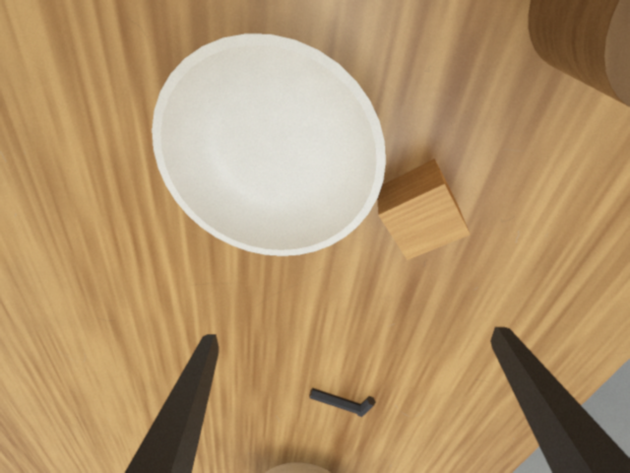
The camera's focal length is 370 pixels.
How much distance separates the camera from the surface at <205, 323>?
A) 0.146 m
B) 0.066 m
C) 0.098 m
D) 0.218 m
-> D
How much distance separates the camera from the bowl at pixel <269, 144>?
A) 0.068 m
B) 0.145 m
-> B
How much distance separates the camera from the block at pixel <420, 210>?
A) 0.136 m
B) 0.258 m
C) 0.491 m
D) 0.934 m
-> A
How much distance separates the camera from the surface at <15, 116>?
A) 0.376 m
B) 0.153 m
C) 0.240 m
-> B
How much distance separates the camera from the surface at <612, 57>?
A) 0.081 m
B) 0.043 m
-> A
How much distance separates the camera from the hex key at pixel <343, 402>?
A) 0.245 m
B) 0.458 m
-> A
